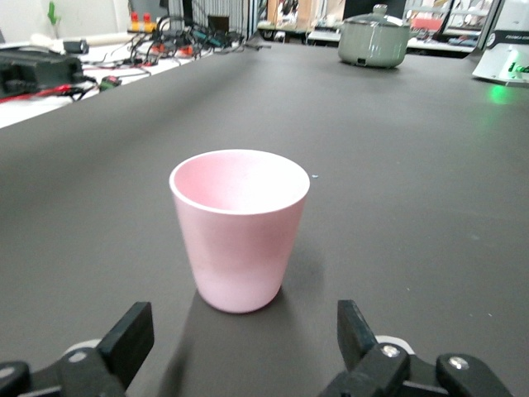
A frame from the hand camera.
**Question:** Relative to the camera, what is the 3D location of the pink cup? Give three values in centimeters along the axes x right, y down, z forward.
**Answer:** [-1.8, -0.2, 21.6]

